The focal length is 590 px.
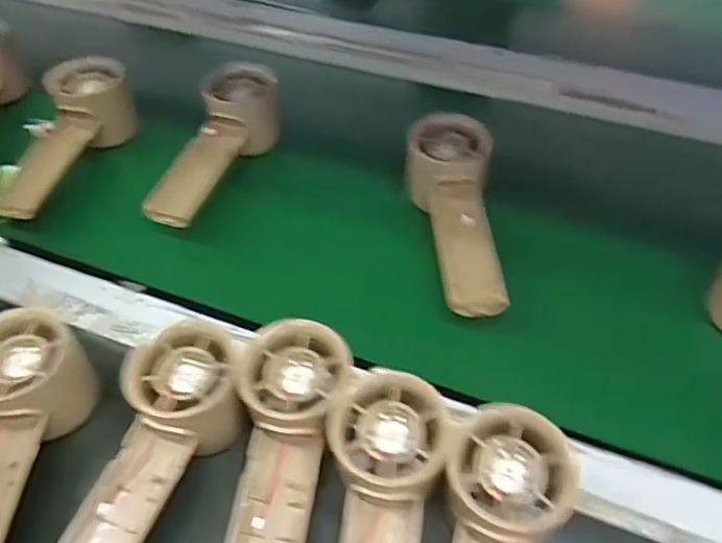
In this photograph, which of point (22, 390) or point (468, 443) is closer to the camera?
point (468, 443)

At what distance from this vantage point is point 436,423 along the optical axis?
28.9 centimetres

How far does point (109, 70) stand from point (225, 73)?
96mm

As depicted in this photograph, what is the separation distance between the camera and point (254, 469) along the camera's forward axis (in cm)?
29.5

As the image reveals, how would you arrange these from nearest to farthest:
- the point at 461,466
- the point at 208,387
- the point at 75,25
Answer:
the point at 461,466 → the point at 208,387 → the point at 75,25

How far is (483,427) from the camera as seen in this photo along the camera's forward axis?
284 mm

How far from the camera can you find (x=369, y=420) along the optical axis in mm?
294

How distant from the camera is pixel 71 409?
1.090 ft

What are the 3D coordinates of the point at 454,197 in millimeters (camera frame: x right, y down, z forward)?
(63, -50, 401)

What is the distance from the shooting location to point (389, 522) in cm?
28.2

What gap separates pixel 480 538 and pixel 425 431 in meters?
0.053

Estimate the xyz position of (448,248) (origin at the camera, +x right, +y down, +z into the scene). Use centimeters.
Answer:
(5.8, -1.6, 39.3)

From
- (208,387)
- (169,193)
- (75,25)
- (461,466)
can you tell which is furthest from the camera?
(75,25)

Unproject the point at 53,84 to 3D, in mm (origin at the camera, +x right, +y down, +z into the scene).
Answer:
(-250, -152, 482)

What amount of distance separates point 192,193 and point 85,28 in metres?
1.061

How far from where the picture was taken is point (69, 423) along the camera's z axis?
33.4 centimetres

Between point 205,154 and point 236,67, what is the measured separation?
0.322ft

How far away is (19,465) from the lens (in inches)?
12.18

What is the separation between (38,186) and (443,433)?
0.352 m

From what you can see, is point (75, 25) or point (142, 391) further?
point (75, 25)

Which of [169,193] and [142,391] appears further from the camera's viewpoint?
[169,193]

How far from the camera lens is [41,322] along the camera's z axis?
1.074 ft

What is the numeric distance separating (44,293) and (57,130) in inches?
6.04
